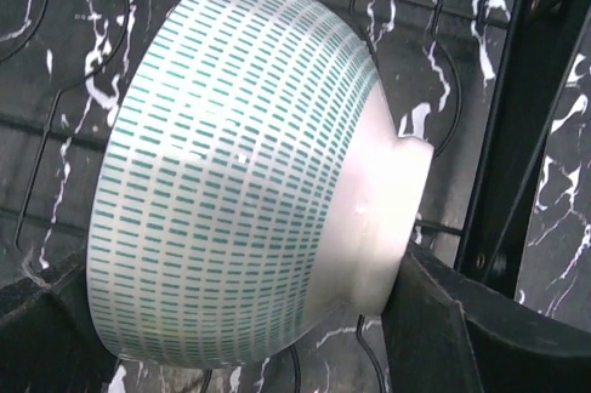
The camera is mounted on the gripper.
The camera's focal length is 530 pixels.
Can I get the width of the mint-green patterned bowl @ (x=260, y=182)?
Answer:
6.6 cm
